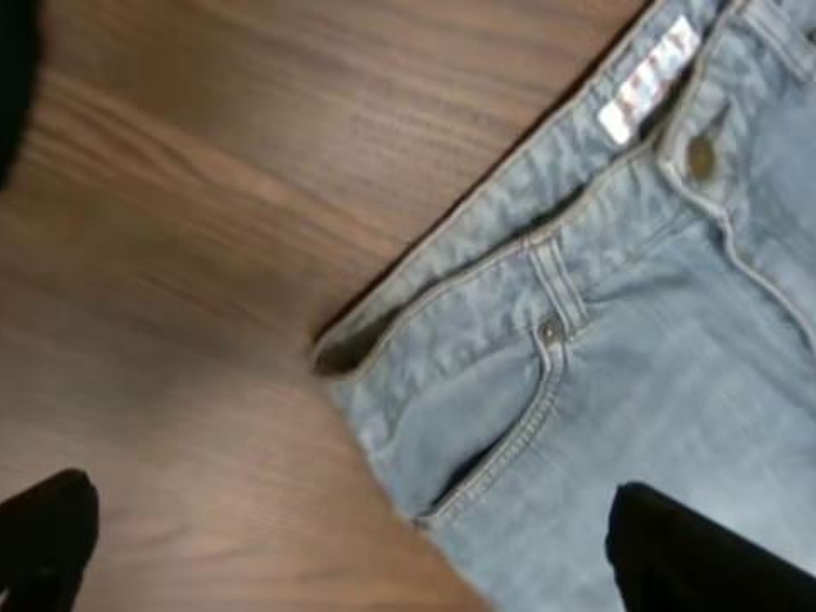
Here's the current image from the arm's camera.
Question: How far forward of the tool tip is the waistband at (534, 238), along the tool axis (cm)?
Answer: 15.7

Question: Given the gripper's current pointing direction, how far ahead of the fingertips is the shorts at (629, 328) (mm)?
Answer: 160

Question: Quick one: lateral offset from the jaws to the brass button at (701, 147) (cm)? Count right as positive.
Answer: 15.0

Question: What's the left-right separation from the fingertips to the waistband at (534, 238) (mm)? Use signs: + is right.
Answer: 77

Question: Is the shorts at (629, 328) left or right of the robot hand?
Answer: right

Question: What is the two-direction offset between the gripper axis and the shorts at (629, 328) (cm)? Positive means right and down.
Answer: (12.9, 5.2)

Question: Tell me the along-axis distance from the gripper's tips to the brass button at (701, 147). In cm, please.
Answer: 17.5

